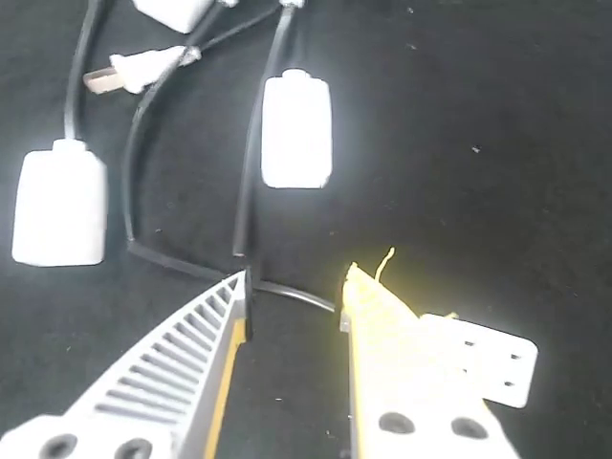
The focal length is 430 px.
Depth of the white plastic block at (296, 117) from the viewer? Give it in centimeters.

21.0 cm

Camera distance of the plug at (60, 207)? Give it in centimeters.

19.3 cm

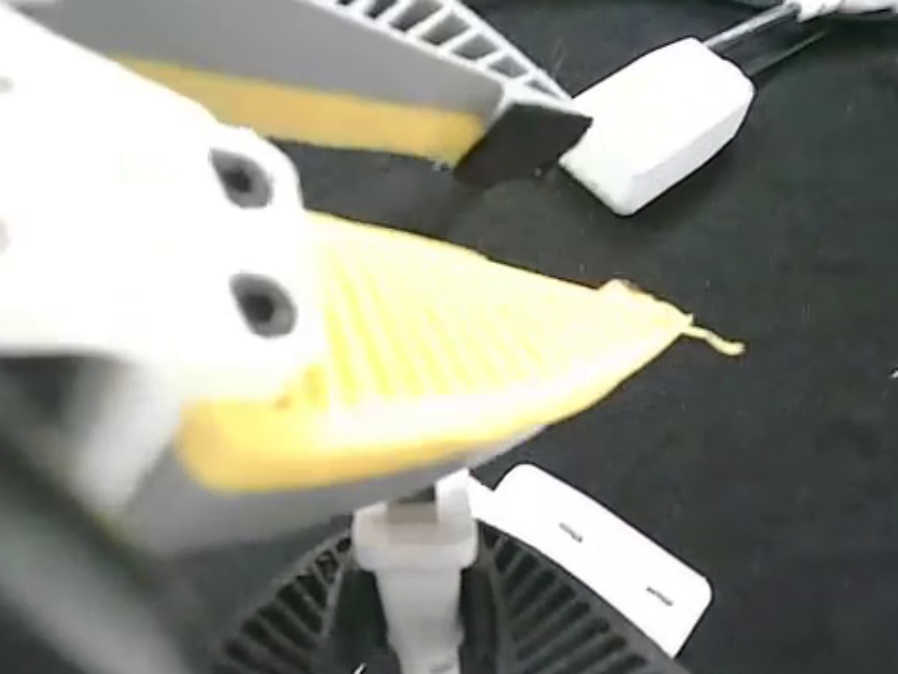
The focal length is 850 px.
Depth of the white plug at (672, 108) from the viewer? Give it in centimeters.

22.2 cm

